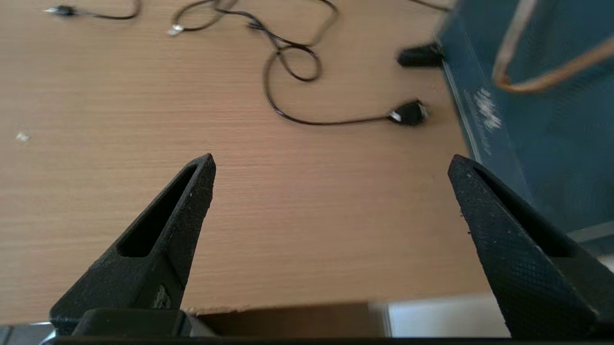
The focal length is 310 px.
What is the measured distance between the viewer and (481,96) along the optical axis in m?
0.345

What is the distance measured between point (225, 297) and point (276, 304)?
46 mm

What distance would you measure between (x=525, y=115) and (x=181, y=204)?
31.3 cm

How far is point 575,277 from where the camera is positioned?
0.067 metres

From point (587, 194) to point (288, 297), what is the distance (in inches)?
9.96

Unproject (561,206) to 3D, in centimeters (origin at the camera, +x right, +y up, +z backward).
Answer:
(20.6, -2.6, -24.8)

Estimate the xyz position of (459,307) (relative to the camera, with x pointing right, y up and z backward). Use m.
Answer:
(0.147, -0.131, -0.300)

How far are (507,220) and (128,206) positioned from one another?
31.7 centimetres

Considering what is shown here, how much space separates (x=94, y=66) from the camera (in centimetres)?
36.3

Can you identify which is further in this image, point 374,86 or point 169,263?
point 374,86

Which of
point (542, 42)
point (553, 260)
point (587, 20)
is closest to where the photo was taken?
point (553, 260)

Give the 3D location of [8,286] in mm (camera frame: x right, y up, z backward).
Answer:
(-257, -96, -259)

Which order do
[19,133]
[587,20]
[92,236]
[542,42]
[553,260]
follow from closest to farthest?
[553,260] < [587,20] < [542,42] < [92,236] < [19,133]

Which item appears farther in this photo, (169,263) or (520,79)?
(520,79)

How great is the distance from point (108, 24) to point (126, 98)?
0.128 metres

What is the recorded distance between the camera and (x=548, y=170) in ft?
0.849

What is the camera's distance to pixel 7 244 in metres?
0.273

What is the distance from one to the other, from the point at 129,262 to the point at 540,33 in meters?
0.330

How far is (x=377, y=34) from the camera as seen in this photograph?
43.7 centimetres

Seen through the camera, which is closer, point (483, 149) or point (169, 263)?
point (169, 263)

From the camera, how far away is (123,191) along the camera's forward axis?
305mm

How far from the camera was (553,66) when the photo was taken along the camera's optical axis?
0.247m

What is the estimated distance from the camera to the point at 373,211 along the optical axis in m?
0.325
